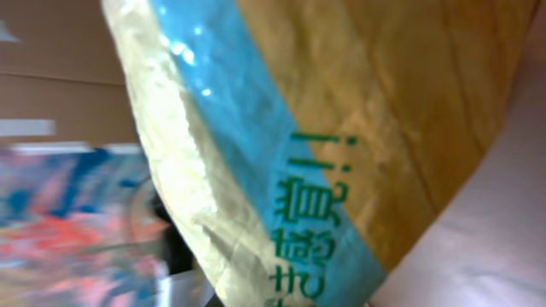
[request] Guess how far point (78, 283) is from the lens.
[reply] 1.059 meters.
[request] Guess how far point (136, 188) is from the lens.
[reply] 1.040 meters.
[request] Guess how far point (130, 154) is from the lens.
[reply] 0.979 meters.
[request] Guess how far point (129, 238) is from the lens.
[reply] 1.102 meters.
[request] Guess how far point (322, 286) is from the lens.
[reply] 0.064 meters.
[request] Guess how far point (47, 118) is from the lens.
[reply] 0.805 meters.
